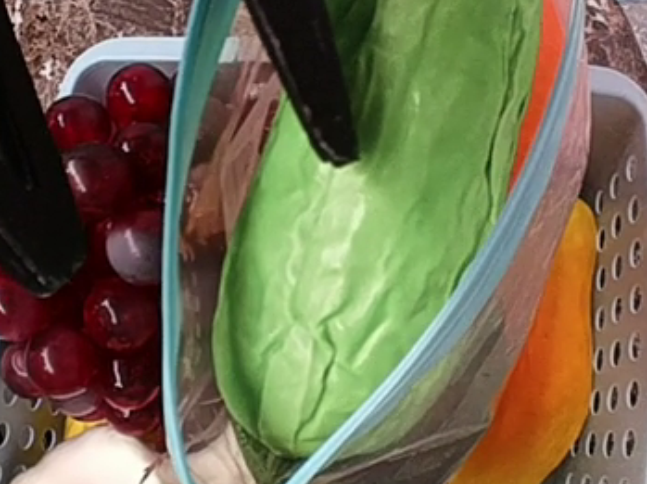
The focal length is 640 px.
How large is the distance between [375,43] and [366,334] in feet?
0.130

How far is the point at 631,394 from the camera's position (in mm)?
180

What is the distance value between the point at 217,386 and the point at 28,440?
14.9 centimetres

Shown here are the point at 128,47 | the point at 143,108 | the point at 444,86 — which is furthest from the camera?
the point at 128,47

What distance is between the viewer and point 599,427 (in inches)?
7.83

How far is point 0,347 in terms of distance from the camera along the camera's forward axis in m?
0.183

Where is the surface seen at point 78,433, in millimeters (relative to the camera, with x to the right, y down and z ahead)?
(-86, 70, 209)

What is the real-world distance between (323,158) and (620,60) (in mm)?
270

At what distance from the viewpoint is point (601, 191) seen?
22.8 cm

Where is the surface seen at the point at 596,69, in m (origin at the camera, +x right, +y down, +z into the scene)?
(0.092, -0.055, 0.194)

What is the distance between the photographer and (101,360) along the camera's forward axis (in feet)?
0.533

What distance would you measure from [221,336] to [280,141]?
0.031 m

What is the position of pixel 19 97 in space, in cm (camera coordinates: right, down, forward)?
(-4.6, -2.2, 8.7)

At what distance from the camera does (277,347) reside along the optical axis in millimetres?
88

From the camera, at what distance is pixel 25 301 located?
5.95 inches

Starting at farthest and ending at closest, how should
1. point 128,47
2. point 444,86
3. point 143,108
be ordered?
1. point 128,47
2. point 143,108
3. point 444,86

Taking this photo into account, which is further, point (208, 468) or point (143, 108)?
point (143, 108)

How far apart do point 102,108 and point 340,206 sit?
0.377 feet

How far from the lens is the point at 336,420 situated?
8.7 centimetres

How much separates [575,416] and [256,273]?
16.1 centimetres

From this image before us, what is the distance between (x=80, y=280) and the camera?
163 mm

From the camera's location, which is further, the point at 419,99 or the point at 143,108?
the point at 143,108

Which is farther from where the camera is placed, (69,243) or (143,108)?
(143,108)
